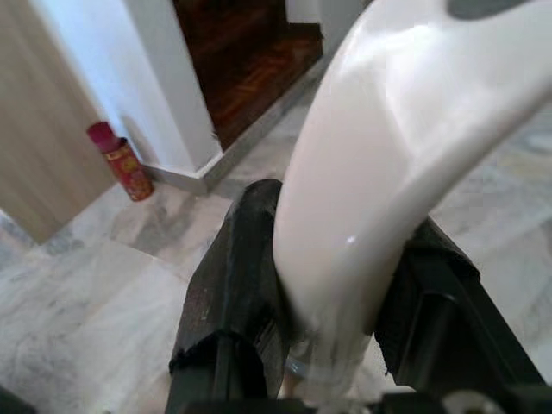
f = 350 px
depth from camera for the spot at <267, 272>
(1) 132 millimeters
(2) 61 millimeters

(2)

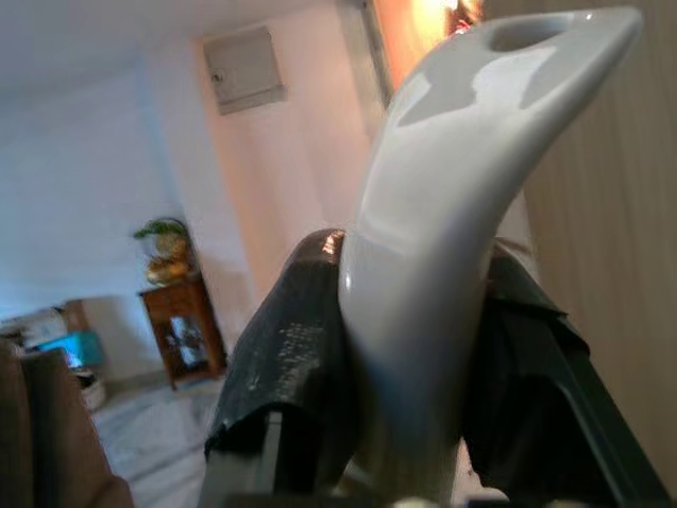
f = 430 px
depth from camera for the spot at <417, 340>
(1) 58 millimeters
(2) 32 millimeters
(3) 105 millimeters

(1)

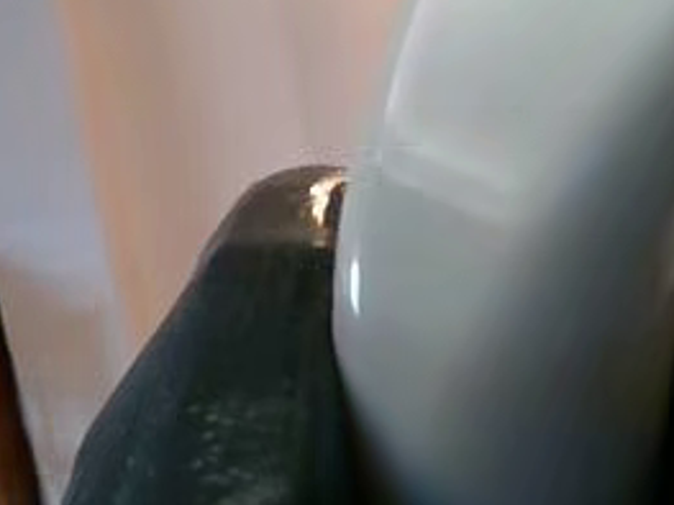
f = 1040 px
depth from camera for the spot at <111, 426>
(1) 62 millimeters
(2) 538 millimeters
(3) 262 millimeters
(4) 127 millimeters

(1)

